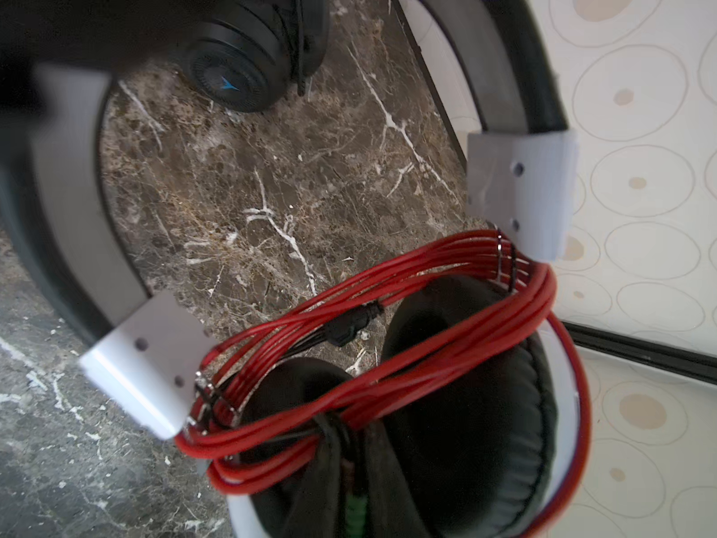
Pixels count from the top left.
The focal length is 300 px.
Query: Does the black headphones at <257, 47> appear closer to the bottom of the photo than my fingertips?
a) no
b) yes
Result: a)
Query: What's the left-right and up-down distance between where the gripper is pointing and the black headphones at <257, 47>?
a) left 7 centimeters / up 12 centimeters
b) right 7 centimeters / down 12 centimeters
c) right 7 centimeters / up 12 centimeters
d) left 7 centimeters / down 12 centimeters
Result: a)
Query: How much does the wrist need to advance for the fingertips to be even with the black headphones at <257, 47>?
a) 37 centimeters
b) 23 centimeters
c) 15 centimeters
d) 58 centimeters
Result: b)
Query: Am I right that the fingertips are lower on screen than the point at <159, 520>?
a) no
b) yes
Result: a)
